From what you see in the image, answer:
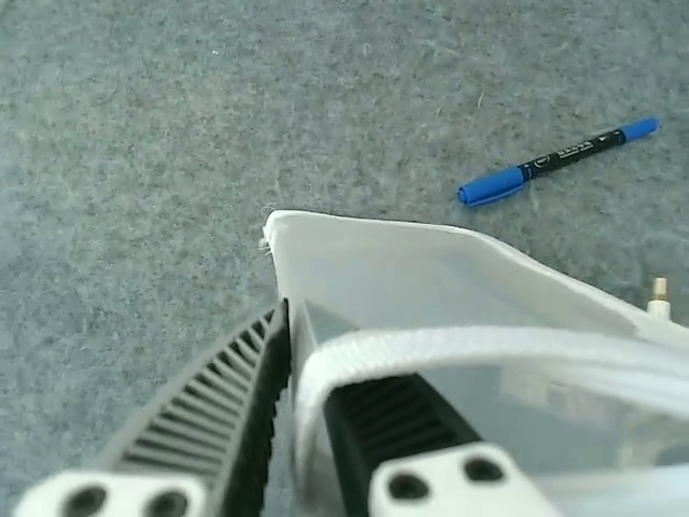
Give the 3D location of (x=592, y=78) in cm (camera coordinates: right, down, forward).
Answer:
(15.7, -11.6, 30.8)

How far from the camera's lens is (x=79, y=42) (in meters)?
0.321

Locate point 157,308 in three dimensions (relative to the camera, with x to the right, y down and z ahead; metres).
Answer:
(-0.103, 0.026, 0.271)

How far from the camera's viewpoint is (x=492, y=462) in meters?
0.077

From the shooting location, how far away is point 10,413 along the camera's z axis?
0.838 feet

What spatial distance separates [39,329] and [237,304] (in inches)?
4.27

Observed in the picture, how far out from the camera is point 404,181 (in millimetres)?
291

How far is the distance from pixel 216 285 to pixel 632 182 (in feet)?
0.817

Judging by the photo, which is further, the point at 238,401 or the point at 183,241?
the point at 183,241

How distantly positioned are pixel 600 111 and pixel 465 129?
0.084 metres

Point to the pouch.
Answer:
[431, 279]

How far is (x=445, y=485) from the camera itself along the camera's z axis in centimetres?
7.2

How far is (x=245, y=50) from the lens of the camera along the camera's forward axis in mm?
319

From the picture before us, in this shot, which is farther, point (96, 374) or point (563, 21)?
point (563, 21)

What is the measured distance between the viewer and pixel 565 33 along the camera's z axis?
319 mm

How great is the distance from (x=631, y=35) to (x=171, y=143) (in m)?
0.304

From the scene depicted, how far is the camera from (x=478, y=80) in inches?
12.17

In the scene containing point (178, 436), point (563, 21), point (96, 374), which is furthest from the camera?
point (563, 21)
